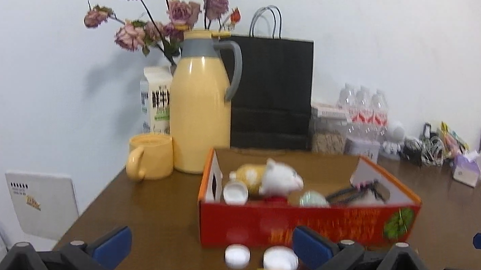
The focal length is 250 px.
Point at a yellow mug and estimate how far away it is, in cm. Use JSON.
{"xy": [150, 158], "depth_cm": 50.3}
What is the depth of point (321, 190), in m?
0.481
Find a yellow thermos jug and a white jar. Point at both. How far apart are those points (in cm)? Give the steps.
Yellow thermos jug: at (201, 109), depth ≈ 50.9 cm
White jar: at (235, 193), depth ≈ 41.8 cm
Offset in the image plane ≈ 17.4 cm
Depth offset = 50.9 − 41.8 = 9.1 cm
Total distance = √(offset in the image plane² + depth offset²) = √(17.4² + 9.1²) = 19.6 cm
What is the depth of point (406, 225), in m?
0.284
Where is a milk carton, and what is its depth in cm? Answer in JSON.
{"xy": [156, 99], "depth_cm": 58.4}
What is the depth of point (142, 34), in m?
0.509
